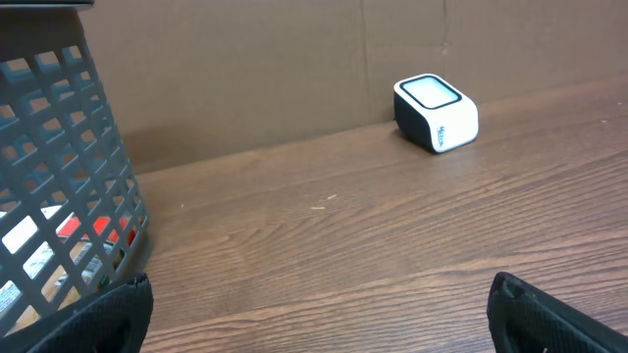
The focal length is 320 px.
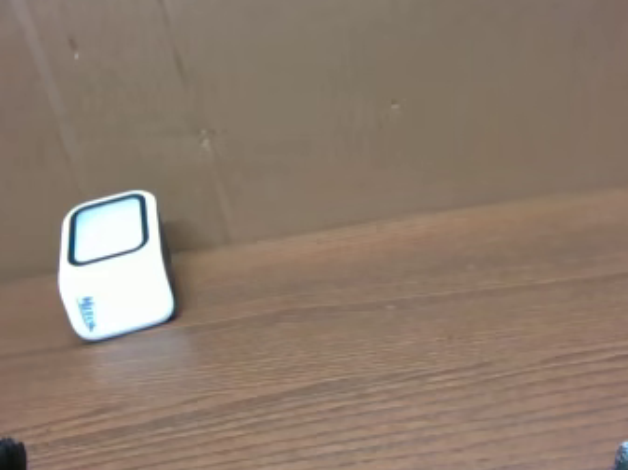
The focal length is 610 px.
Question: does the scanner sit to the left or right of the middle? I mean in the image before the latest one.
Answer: right

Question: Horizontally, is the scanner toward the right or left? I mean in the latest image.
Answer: left

